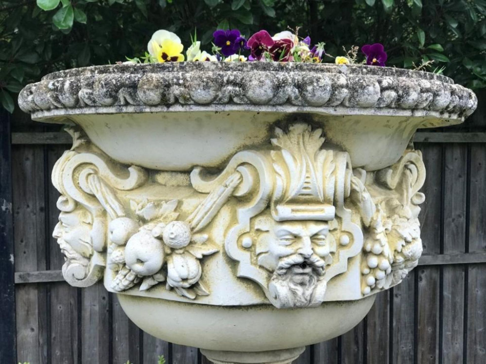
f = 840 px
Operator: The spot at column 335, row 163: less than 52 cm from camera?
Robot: no
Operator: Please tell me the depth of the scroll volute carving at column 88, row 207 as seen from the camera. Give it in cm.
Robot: 136
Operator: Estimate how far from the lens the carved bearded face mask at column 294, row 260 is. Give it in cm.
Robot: 120
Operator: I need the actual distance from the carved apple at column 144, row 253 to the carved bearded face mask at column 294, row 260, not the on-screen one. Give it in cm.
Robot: 22
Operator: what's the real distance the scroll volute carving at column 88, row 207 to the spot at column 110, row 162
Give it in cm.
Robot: 8
